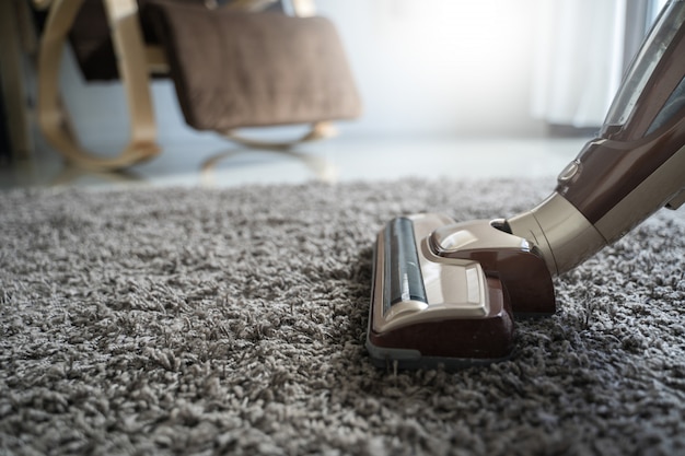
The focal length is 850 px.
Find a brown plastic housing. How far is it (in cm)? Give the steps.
Position in the image: (457, 332)
Edges: (374, 346), (513, 324)
Size in pixels = sqrt((513 - 374)**2 + (346 - 324)**2) = 141 px
Real size ~ 11.8 cm
Depth = focal length * real size / size in pixels = 850 * 11.8 / 141 = 71.1 cm
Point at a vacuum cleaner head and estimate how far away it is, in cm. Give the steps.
Position in the image: (452, 292)
Edges: (371, 312), (546, 268)
Size in pixels = sqrt((546 - 371)**2 + (312 - 268)**2) = 180 px
Real size ~ 16.3 cm
Depth = focal length * real size / size in pixels = 850 * 16.3 / 180 = 77.0 cm
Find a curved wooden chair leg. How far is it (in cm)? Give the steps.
Position in the image: (286, 145)
Edges: (227, 138), (336, 132)
Size in pixels = sqrt((336 - 227)**2 + (138 - 132)**2) = 109 px
Real size ~ 31.4 cm
Depth = focal length * real size / size in pixels = 850 * 31.4 / 109 = 244.9 cm
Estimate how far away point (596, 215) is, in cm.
78.1
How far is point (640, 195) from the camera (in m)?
0.766
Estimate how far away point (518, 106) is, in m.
2.926
